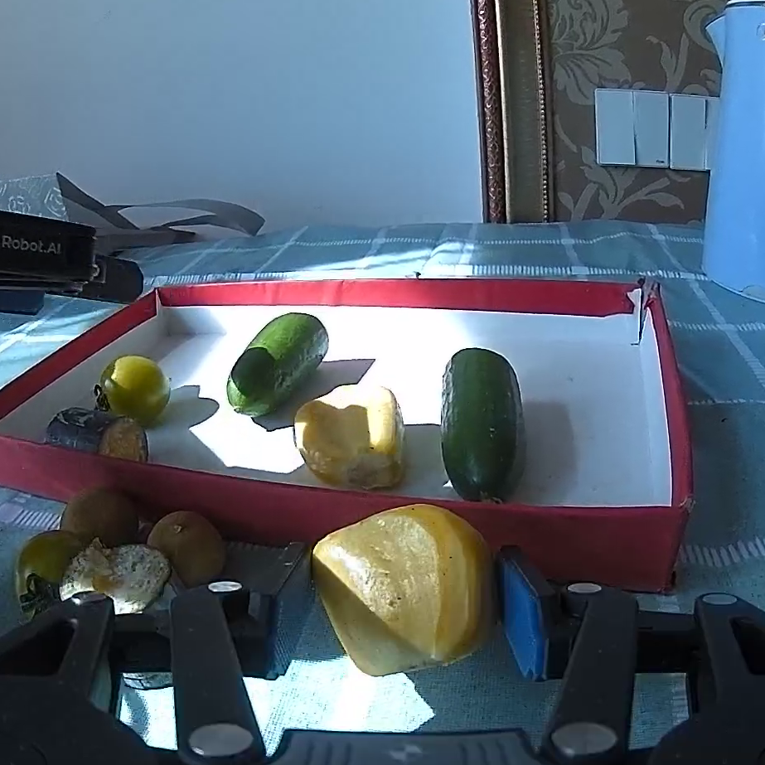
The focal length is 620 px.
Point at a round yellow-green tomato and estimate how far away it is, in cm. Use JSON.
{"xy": [133, 386], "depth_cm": 26.4}
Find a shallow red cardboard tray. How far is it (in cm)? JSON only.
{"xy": [319, 509], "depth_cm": 18.9}
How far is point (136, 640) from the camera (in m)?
0.085
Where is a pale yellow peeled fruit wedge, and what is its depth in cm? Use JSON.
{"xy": [406, 588], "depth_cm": 12.2}
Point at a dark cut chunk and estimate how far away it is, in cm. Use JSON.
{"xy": [99, 432], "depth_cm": 22.4}
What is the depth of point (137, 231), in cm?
65.9
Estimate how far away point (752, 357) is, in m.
0.316
